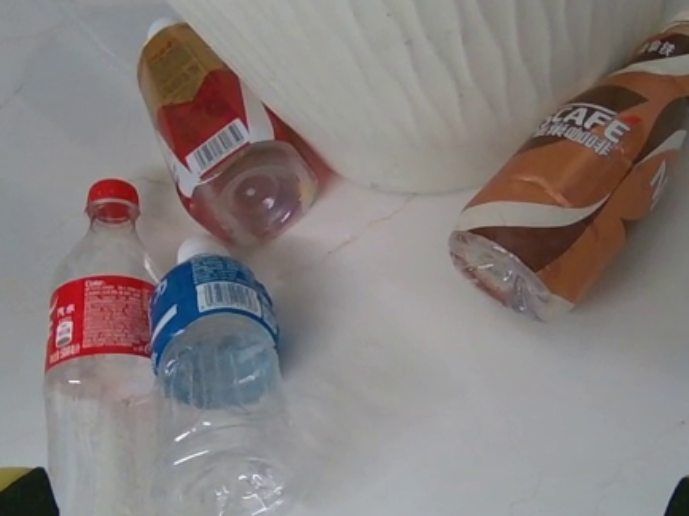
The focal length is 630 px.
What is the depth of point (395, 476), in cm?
27.6
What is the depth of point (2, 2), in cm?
64.4
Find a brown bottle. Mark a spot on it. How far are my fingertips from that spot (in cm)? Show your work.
Where the fingertips would meet: at (359, 500), depth: about 9.4 cm
Brown bottle: at (535, 238), depth: about 23.2 cm
Forward = object depth - fingertip depth = 23.2 - 9.4 = 13.8 cm
Right of the fingertips: about 6.7 cm
Down from the fingertips: about -4.8 cm
Distance = sqrt(forward^2 + right^2 + down^2) = sqrt(13.8^2 + 6.7^2 + (-4.8)^2) = 16.1 cm
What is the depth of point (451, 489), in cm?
26.4
